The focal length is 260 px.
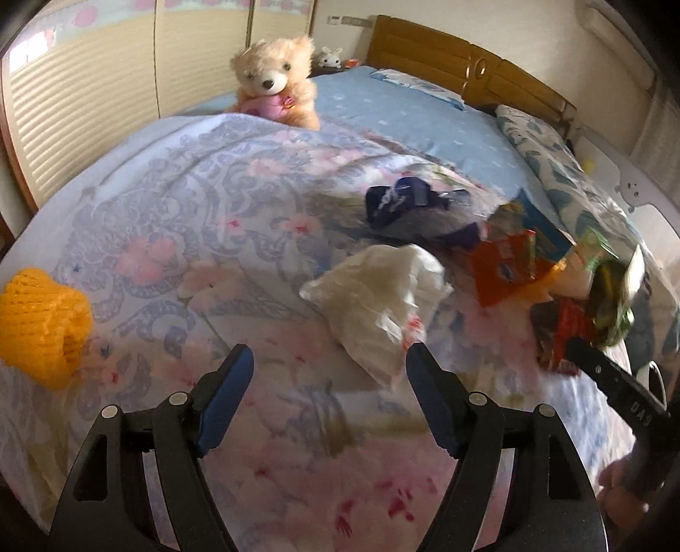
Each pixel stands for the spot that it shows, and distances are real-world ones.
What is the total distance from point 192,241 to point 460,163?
65.6 centimetres

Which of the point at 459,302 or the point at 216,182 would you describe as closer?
the point at 459,302

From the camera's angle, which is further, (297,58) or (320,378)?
(297,58)

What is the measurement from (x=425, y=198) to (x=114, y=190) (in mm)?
304

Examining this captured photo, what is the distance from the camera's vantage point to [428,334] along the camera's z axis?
15.6cm

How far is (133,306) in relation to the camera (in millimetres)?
133

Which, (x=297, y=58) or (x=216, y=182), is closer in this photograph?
(x=216, y=182)

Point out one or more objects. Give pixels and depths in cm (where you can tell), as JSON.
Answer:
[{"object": "pillow", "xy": [548, 153]}, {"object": "wooden headboard", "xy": [475, 67]}, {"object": "teddy bear", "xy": [276, 80], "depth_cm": 31.0}, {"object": "crumpled white plastic bag", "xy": [382, 292], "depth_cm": 12.1}, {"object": "dark blue wrapper", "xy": [404, 199], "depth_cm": 18.2}, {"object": "orange foam net", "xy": [40, 323]}]

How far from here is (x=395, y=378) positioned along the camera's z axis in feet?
0.392

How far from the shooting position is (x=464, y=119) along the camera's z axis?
3.436ft

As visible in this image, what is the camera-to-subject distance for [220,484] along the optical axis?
0.086 meters

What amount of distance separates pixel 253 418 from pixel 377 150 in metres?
0.333

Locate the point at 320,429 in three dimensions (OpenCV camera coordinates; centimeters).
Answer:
(-0.3, 7.3, 11.3)

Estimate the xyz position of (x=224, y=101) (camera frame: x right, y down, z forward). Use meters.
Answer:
(-0.267, -0.461, 0.527)

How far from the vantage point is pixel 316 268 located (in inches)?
6.96

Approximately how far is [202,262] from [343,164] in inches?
7.52

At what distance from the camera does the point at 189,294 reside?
0.148 m

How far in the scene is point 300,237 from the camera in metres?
0.193
